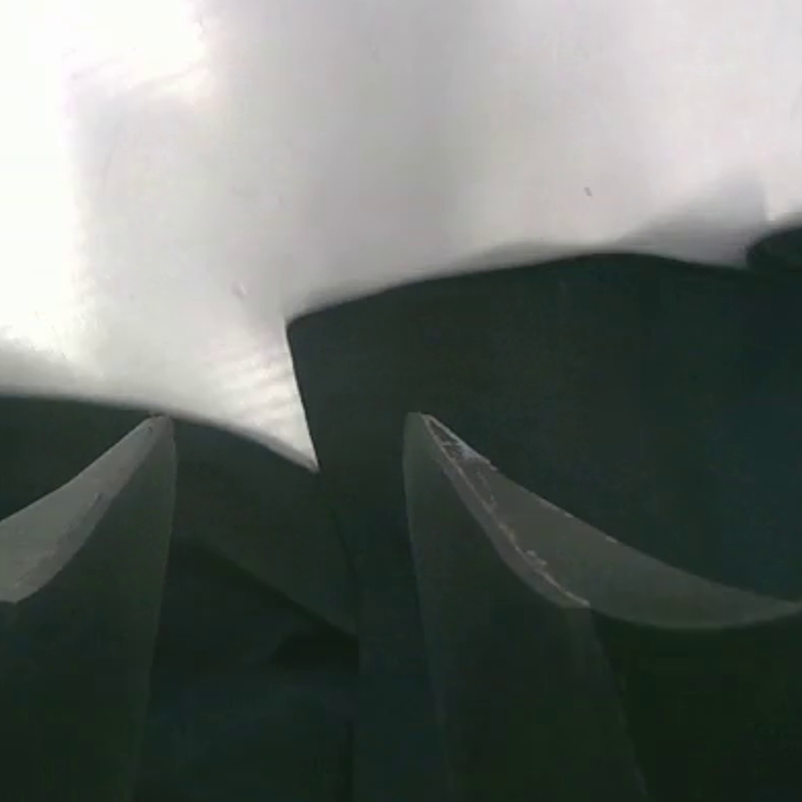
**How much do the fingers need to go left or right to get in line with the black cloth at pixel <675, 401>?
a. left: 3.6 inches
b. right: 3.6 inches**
b.

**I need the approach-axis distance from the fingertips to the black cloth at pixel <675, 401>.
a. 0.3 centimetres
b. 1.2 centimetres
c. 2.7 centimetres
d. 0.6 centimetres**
c.

